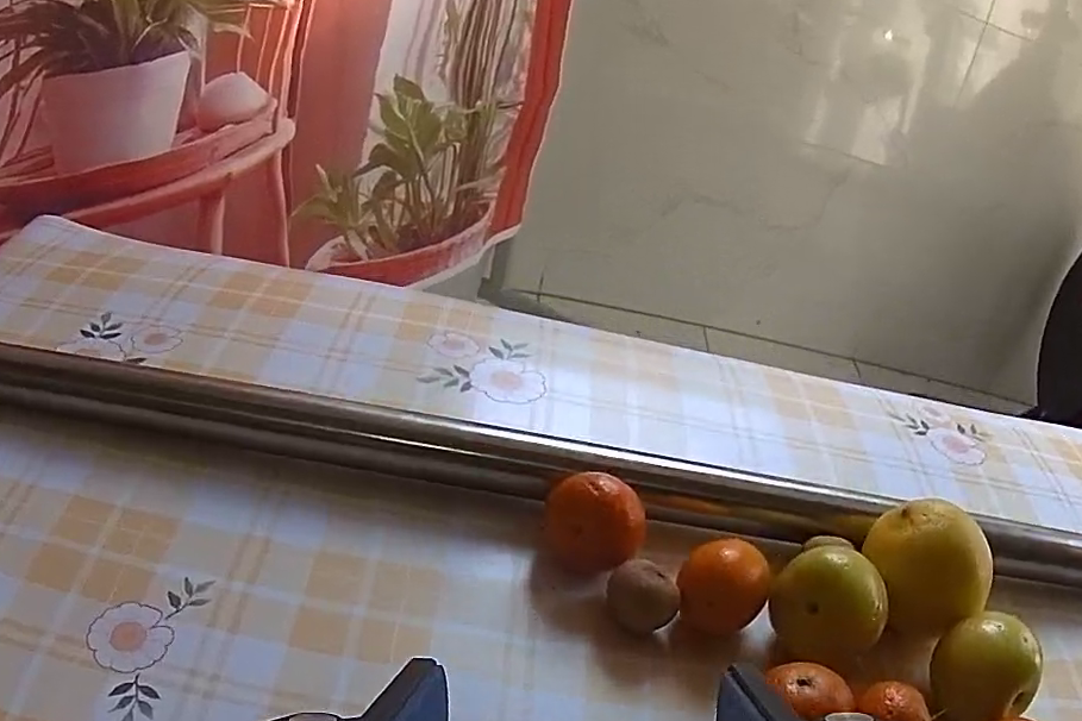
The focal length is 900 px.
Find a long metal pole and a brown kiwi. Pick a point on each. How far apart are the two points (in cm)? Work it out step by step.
Long metal pole: pixel (356, 417), depth: about 35.0 cm
Brown kiwi: pixel (643, 596), depth: about 31.8 cm
Difference across the image: about 13.0 cm
Depth difference = 35.0 - 31.8 = 3.2 cm
Distance = sqrt(difference across the image^2 + depth difference^2) = sqrt(13.0^2 + 3.2^2) = 13.4 cm
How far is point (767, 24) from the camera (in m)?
1.216
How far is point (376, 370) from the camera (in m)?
0.425
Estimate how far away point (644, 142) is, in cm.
132.2
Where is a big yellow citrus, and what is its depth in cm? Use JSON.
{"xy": [926, 563], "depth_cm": 32.7}
